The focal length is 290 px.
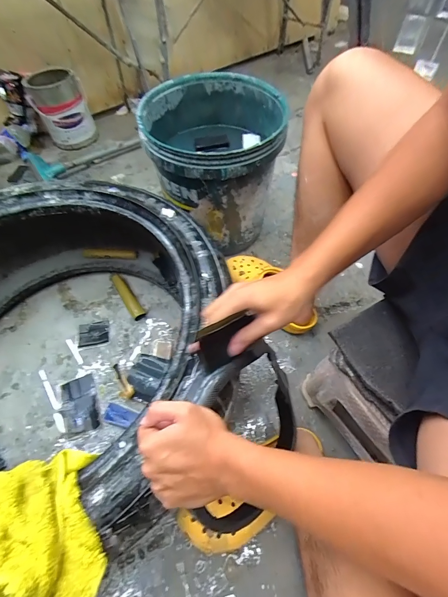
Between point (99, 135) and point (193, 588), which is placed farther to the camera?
point (99, 135)

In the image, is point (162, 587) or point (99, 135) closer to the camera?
point (162, 587)

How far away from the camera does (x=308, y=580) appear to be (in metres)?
0.29

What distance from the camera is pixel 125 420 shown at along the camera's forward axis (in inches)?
22.79

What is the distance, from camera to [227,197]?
24.51 inches

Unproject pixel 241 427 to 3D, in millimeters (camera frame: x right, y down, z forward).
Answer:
(35, 256, 581)

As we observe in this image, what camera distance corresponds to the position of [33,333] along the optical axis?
0.70m

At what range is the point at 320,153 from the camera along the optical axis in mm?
449

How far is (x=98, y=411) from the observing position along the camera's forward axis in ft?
1.97

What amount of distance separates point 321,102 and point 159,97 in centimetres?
38.8

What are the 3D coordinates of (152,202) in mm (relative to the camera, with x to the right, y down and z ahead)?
(-138, -183, 563)

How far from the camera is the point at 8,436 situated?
0.58m

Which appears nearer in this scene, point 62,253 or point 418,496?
point 418,496

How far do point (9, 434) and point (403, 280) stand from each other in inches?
29.86

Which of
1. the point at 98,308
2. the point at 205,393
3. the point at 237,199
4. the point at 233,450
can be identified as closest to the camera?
the point at 233,450

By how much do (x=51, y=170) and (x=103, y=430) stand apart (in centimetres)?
86.5

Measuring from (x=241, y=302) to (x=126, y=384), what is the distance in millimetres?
401

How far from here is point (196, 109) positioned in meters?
0.72

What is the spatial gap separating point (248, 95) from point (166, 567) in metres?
0.94

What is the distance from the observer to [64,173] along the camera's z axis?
1.00 meters

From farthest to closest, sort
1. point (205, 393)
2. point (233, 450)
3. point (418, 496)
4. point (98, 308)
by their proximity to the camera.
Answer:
point (98, 308)
point (205, 393)
point (233, 450)
point (418, 496)

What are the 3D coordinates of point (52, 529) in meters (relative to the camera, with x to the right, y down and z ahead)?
(-0.165, 0.221, 0.281)

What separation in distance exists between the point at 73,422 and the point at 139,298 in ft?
1.01
